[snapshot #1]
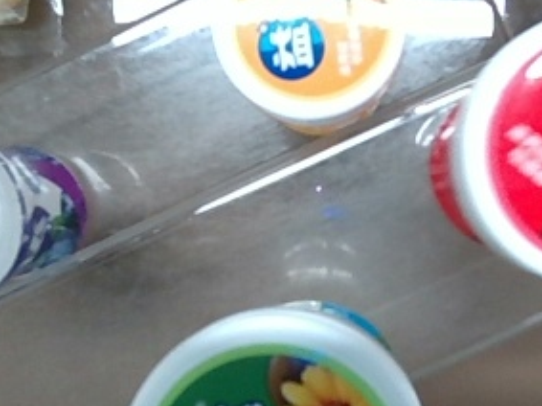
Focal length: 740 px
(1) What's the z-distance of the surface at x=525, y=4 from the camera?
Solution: 0.358 metres
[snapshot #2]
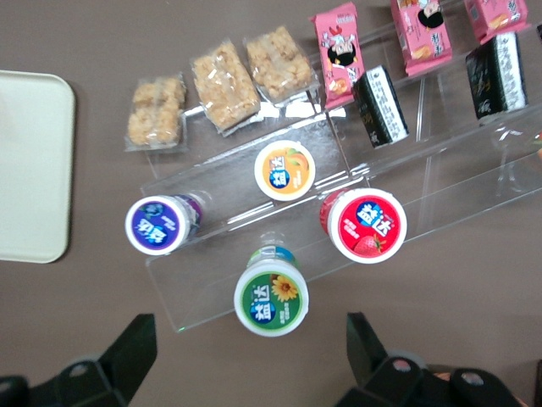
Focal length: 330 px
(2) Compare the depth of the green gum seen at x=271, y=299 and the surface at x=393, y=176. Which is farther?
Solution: The surface at x=393, y=176
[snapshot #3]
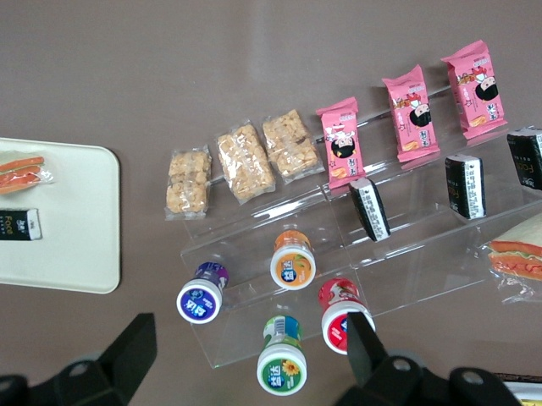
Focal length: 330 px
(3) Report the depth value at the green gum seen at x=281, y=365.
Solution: 0.351 metres
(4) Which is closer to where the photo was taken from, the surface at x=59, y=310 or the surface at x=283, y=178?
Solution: The surface at x=283, y=178
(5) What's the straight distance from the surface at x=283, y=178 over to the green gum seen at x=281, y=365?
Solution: 0.257 metres
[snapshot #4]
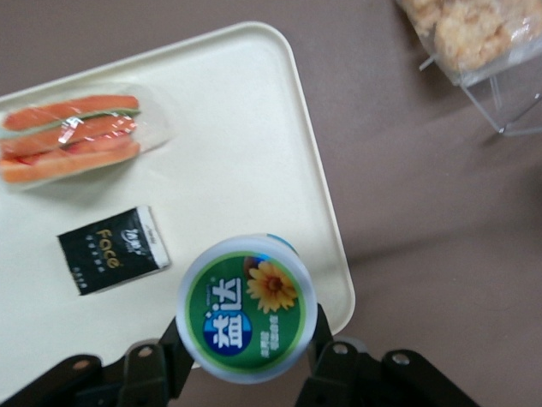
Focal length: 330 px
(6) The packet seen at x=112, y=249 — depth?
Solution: 0.264 metres
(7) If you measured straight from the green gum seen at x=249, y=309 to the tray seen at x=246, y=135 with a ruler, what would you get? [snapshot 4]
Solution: 0.185 metres
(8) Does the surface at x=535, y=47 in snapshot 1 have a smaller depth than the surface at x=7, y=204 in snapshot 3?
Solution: Yes
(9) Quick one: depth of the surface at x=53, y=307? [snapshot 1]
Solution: 0.307 metres
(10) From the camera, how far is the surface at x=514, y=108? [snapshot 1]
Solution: 0.139 metres
